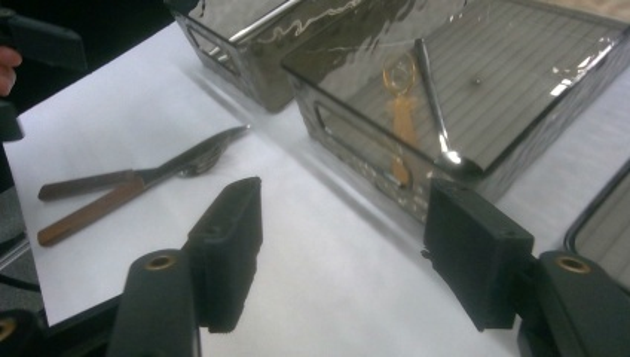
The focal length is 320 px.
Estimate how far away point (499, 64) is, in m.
0.275
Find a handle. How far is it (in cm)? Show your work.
Pixel: (86, 216)
Edges: (39, 242), (142, 183)
Apparent size = √((142 - 39)² + (242 - 183)²) = 119 px
Physical size ≈ 9.7 cm
Depth = focal length × physical size / apparent size = 320 × 9.7 / 119 = 26.1 cm
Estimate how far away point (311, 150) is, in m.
0.272
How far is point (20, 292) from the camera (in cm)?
106.1
